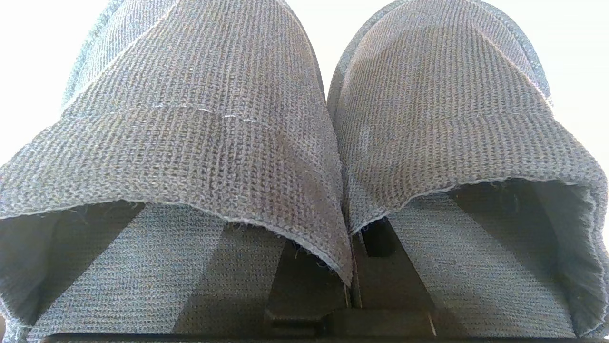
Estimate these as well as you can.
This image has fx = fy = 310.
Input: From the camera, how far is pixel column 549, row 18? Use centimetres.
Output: 43.6
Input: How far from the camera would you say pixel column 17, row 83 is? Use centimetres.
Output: 44.9
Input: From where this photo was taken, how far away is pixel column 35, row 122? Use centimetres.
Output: 46.3
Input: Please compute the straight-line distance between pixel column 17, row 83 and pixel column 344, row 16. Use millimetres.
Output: 489
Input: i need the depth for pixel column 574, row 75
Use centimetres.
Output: 45.9
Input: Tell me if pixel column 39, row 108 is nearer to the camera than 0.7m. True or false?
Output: True
